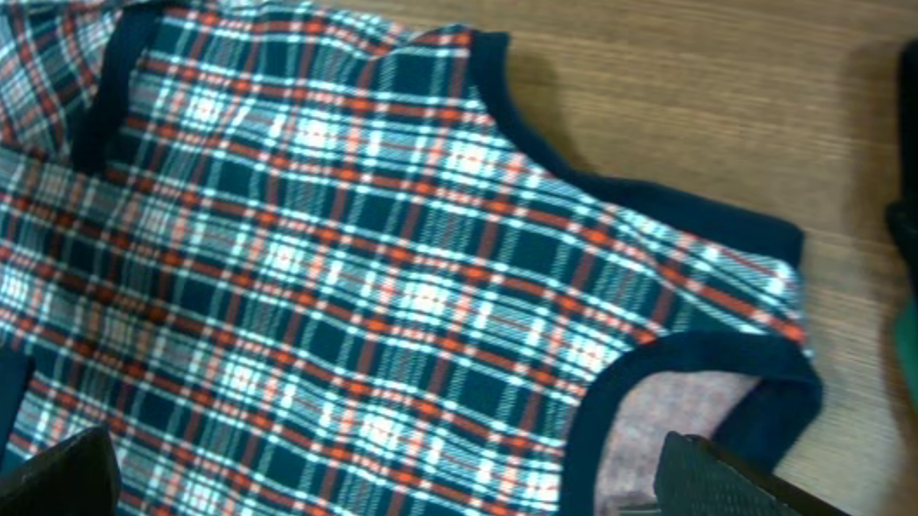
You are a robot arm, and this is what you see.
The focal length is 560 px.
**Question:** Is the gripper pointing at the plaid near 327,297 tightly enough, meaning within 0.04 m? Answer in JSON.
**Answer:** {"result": false}

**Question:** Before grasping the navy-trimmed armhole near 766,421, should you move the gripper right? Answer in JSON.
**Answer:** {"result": true}

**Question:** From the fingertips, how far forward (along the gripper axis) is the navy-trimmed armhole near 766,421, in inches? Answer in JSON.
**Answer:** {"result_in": 4.7}

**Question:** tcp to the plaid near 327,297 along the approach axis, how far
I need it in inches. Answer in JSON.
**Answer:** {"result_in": 7.8}

